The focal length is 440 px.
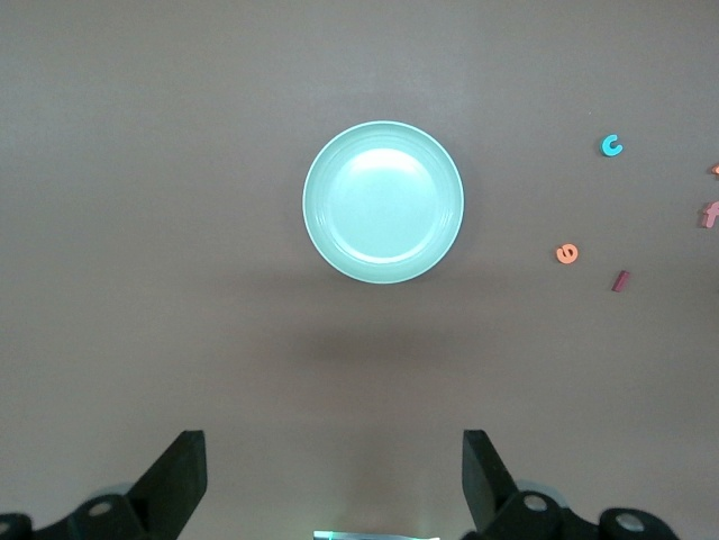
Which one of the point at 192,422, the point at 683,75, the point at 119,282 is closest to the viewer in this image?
the point at 683,75

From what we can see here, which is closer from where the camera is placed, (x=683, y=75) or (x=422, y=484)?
(x=683, y=75)

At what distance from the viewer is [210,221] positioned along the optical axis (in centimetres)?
57.2

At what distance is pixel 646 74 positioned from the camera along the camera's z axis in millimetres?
513

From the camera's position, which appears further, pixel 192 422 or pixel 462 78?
pixel 192 422

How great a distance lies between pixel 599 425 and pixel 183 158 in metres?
0.672

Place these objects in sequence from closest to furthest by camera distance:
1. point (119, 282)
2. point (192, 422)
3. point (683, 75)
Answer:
1. point (683, 75)
2. point (119, 282)
3. point (192, 422)

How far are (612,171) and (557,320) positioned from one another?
0.656ft

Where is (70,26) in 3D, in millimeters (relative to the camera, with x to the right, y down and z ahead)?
(-358, -303, 528)

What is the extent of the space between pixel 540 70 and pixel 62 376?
0.767 meters

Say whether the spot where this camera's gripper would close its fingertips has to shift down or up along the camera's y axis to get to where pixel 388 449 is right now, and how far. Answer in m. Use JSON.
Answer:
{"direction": "down", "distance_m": 0.190}

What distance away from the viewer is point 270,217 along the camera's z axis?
1.863ft

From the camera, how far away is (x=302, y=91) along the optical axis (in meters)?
0.534

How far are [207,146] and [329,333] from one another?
29.0cm

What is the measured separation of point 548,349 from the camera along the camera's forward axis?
0.589 metres

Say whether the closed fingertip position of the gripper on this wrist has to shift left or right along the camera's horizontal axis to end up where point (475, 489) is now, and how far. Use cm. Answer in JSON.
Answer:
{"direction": "right", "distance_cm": 4.5}

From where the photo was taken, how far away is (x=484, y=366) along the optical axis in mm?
597

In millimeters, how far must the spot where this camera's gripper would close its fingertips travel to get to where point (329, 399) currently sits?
468

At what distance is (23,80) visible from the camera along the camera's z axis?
0.544m

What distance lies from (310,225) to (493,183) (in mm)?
236

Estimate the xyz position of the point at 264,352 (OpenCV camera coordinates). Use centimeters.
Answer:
(-13.7, 10.8, 60.6)

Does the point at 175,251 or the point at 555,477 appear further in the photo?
the point at 555,477

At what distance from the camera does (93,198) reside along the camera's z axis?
1.875 feet

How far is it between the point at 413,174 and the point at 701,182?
0.357 metres

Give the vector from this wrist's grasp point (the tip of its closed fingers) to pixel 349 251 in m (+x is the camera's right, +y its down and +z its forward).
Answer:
(-0.007, -0.092, 0.399)

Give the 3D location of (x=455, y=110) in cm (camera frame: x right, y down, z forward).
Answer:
(11.3, -20.1, 53.1)

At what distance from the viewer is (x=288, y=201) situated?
1.846 ft
